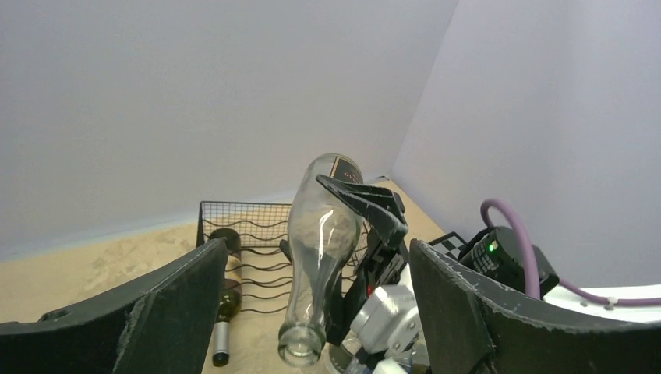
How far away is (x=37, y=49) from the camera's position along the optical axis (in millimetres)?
516

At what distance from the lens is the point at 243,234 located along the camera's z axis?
2.774 ft

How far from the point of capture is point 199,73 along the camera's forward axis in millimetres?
665

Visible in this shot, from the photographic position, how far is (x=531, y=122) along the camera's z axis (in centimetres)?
80.3

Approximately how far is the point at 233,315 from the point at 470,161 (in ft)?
2.421

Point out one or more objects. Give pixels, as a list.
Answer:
- dark bottle [224,300]

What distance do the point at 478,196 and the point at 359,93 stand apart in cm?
44.6

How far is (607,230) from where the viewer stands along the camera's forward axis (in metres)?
0.711

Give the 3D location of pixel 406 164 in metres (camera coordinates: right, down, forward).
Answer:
(0.246, -0.090, 1.166)

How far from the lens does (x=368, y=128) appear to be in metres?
1.025

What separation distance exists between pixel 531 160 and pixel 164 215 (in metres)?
0.916

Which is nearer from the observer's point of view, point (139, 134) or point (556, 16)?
point (139, 134)

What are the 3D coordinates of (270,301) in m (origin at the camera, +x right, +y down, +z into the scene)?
(-0.142, 0.241, 0.725)

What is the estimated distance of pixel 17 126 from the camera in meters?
0.564

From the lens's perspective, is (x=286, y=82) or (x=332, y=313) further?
(x=286, y=82)

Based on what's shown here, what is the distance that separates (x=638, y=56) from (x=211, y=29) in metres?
0.806

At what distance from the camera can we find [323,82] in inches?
32.88

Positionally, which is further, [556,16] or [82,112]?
[556,16]
